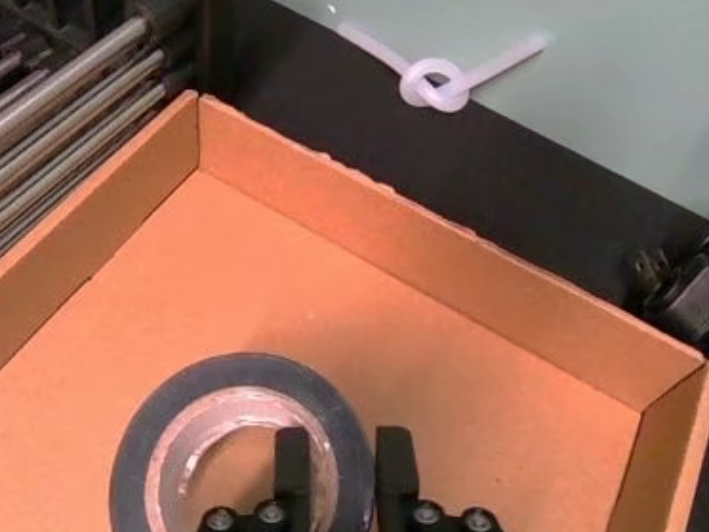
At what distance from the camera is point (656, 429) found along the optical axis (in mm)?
244

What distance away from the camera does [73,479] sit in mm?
222

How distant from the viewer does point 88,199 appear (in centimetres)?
23.5

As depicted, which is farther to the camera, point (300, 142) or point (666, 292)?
point (300, 142)

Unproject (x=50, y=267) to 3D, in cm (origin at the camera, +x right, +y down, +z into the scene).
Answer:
(-9.6, 0.1, 23.3)

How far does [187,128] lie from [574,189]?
0.16 metres

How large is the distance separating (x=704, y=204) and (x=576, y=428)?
0.12 meters

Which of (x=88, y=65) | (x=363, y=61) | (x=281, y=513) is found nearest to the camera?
(x=281, y=513)

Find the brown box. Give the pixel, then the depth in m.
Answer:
(446, 279), 0.267 m

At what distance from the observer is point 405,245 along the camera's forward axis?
26.6 cm

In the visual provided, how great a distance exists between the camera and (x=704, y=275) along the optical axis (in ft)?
0.81

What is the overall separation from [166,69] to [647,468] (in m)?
0.20

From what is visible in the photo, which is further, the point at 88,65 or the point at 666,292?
the point at 666,292

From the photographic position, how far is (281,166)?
270 mm

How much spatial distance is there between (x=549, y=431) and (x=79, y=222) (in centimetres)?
16.8

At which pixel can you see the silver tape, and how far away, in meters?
(220, 487), 0.227 meters

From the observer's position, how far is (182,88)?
0.870ft

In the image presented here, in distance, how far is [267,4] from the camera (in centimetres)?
36.5

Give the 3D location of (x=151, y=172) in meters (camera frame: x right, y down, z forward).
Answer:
(-0.073, -0.033, 0.263)
